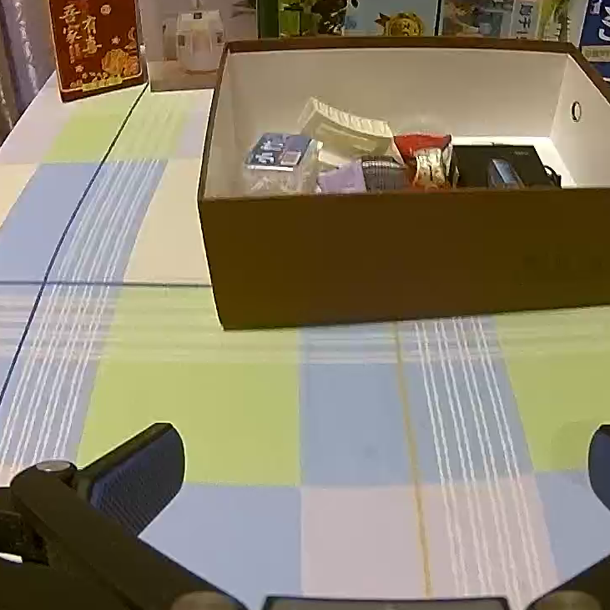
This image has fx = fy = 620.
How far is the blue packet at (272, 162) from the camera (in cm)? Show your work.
True size: about 6.0 cm
Opposite edges: (244, 162), (315, 162)
Size in the image = 315 - 244 = 71 px
Depth = focal length * true size / size in the image = 620 * 6.0 / 71 = 52.4 cm
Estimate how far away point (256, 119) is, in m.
0.586
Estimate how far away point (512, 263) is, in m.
0.432
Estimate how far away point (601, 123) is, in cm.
53.4
